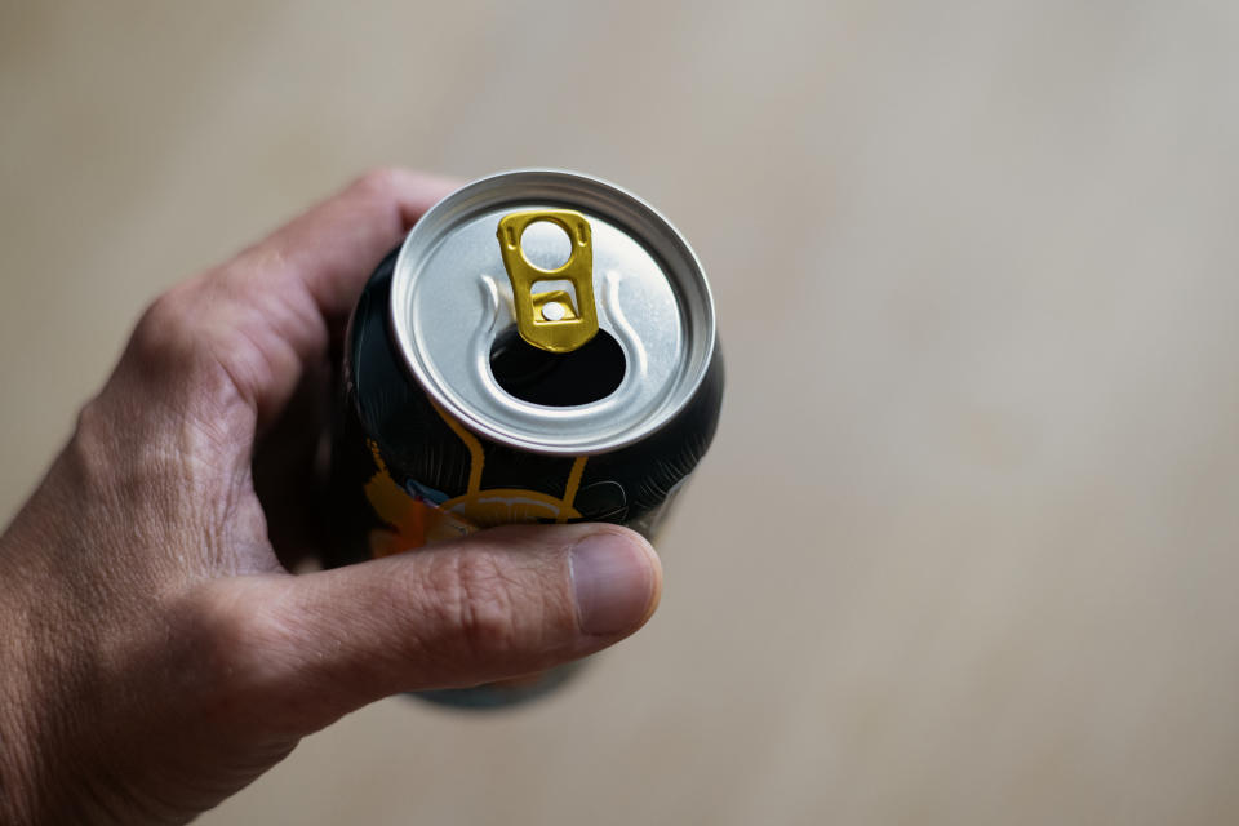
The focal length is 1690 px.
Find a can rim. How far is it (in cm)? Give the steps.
Pixel: (454, 403)
Opposite edges: (395, 274), (713, 354)
Apparent size = √((713 - 395)² + (354 - 274)²) = 328 px
Physical size ≈ 5.4 cm
Distance = focal length · physical size / apparent size = 1690 · 5.4 / 328 = 27.8 cm
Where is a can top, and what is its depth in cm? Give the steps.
Pixel: (485, 311)
Opposite edges: (392, 275), (713, 345)
Apparent size = √((713 - 392)² + (345 - 275)²) = 329 px
Physical size ≈ 5.5 cm
Distance = focal length · physical size / apparent size = 1690 · 5.5 / 329 = 28.3 cm
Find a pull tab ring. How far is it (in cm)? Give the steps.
Pixel: (551, 305)
Opposite edges: (536, 209), (565, 351)
Apparent size = √((565 - 536)² + (351 - 209)²) = 145 px
Physical size ≈ 2.4 cm
Distance = focal length · physical size / apparent size = 1690 · 2.4 / 145 = 28.0 cm
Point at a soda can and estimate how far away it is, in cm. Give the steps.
Pixel: (524, 374)
Opposite edges: (338, 564), (652, 208)
Apparent size = √((652 - 338)² + (564 - 208)²) = 475 px
Physical size ≈ 8.0 cm
Distance = focal length · physical size / apparent size = 1690 · 8.0 / 475 = 28.5 cm
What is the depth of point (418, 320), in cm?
28.2
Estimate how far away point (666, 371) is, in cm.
28.3
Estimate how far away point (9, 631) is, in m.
0.299
